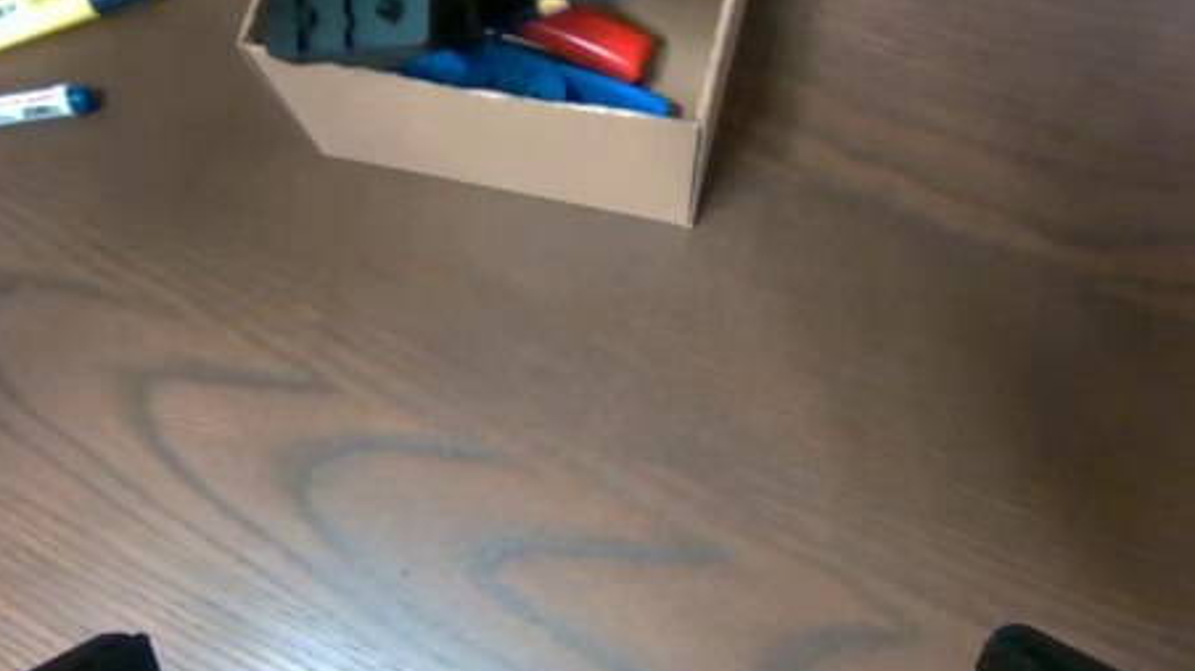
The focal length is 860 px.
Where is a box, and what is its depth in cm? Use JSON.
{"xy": [609, 159], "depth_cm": 35.8}
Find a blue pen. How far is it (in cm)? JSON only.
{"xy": [70, 101], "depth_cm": 44.3}
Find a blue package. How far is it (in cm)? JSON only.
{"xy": [498, 67], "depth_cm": 39.7}
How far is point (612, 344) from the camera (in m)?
0.402
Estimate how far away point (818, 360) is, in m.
0.391
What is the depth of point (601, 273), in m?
0.410
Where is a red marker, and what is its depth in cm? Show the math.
Location: (580, 35)
Endpoints: (535, 18), (652, 59)
Size in pixels = √((652 - 535)² + (59 - 18)²) = 124 px
Physical size ≈ 5.8 cm
Distance from the camera = focal length · physical size / size in pixels = 860 · 5.8 / 124 = 40.2 cm
